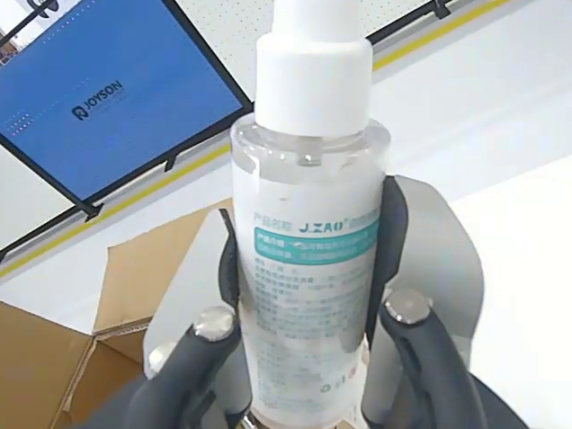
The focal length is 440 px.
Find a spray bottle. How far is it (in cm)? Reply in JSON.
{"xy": [306, 155], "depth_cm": 9.2}
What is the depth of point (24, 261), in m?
3.090
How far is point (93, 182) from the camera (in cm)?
296.6
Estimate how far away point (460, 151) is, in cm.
161.4
